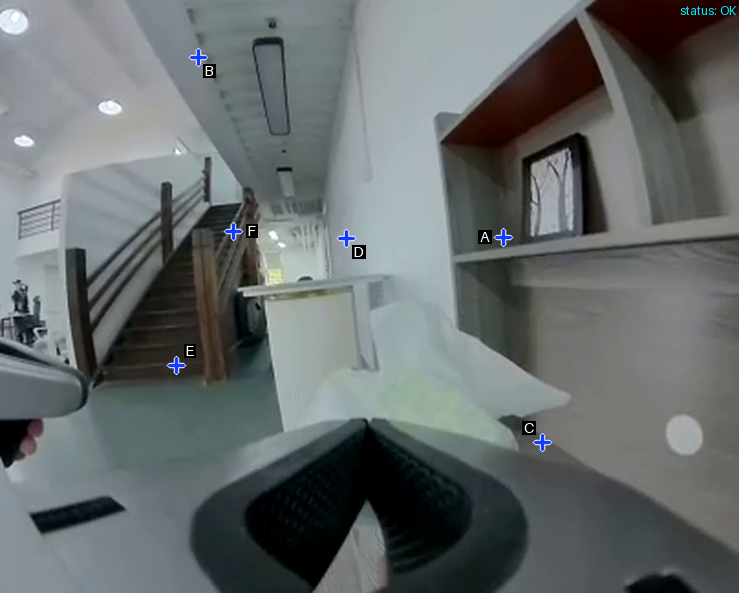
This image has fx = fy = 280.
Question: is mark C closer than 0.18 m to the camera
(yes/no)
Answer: No.

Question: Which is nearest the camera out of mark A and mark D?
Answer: mark A

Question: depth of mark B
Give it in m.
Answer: 1.48

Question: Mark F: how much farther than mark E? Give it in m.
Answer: 0.98

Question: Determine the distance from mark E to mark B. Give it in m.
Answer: 2.62

